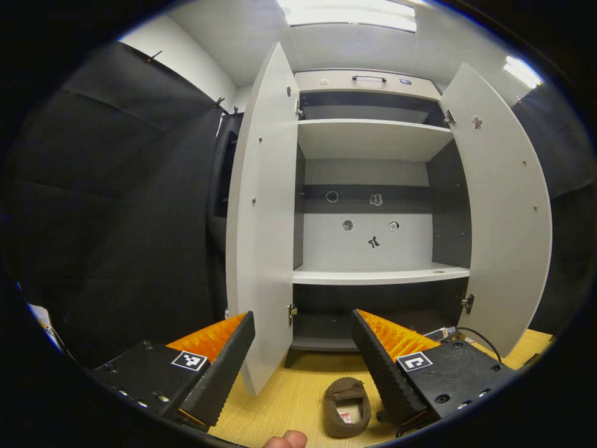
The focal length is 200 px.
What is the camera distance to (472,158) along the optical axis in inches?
13.53

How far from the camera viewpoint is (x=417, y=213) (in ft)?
2.119

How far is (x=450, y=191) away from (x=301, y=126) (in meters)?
0.522

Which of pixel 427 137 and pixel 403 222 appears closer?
pixel 427 137

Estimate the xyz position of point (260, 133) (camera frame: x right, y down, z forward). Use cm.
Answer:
(-5.4, -14.2, 24.7)

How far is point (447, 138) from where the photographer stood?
43.8 centimetres

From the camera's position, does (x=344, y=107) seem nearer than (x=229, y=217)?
No

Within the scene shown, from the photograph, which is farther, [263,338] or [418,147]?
[418,147]

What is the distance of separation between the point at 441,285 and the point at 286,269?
1.795 ft

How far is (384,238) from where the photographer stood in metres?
0.675

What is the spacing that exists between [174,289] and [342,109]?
1.096 metres

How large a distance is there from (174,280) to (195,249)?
205 millimetres

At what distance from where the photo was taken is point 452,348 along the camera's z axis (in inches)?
2.20

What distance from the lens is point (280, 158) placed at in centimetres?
35.3

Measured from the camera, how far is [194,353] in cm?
7.6

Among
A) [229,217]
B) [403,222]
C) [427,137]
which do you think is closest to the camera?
[229,217]

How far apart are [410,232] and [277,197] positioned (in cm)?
55.3

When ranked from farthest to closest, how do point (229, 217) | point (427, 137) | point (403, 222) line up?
point (403, 222), point (427, 137), point (229, 217)

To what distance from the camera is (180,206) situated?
2.647ft

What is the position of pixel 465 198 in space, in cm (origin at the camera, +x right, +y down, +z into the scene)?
(47.2, -8.6, 41.5)

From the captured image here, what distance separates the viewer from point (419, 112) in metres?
0.547

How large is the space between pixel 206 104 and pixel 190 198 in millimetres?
662

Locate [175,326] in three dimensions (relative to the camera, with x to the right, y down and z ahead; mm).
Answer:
(-584, 531, 675)
